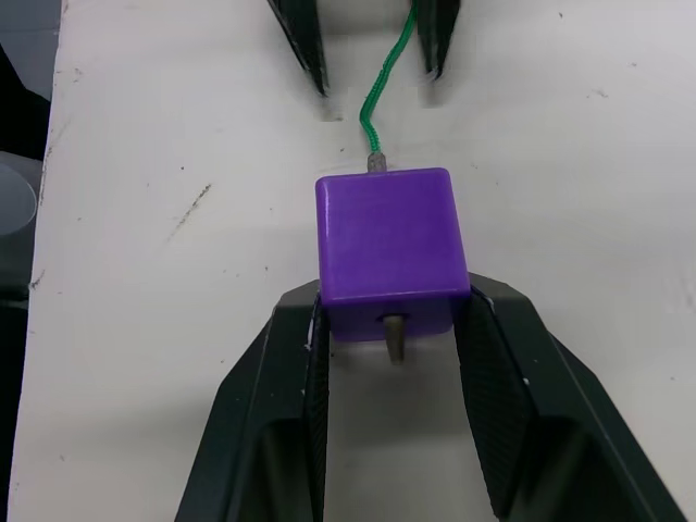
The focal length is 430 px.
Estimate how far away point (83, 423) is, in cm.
9.7
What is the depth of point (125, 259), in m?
0.111
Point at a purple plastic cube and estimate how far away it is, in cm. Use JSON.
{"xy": [390, 250], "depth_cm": 8.2}
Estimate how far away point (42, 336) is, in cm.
10.4
